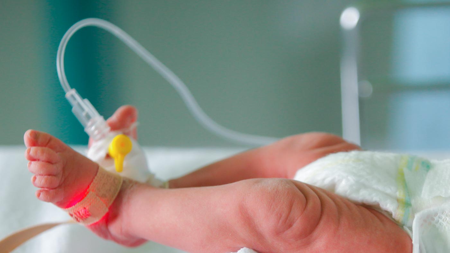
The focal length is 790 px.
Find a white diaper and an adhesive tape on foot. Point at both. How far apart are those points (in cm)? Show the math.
White diaper: pixel (434, 211), depth ≈ 40.4 cm
Adhesive tape on foot: pixel (97, 198), depth ≈ 40.2 cm
Difference across the image ≈ 17.1 cm
Depth difference = 40.4 − 40.2 = 0.2 cm
Distance = √(difference across the image² + depth difference²) = √(17.1² + 0.2²) = 17.1 cm
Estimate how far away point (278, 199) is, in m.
0.37
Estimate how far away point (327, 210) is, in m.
0.38
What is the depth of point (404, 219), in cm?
40.4
